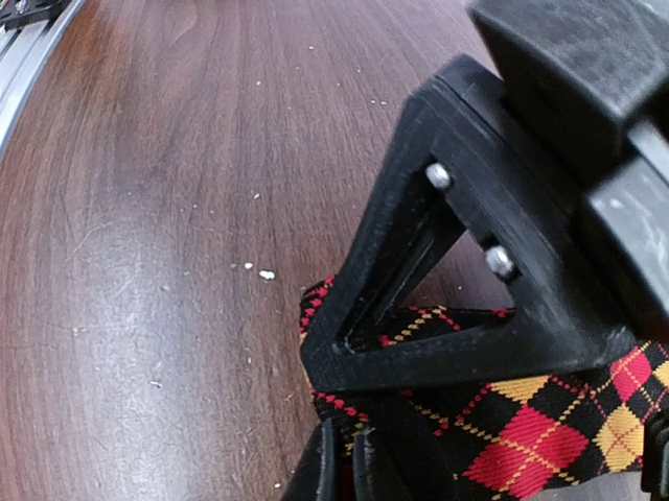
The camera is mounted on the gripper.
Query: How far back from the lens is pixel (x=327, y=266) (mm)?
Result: 124mm
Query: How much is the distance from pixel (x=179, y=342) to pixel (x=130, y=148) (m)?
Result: 0.086m
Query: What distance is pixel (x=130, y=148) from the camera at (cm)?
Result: 12.8cm
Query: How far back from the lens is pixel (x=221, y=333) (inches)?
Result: 4.1in
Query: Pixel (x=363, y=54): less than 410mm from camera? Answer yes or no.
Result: Yes
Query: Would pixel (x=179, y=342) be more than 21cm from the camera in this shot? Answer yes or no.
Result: No
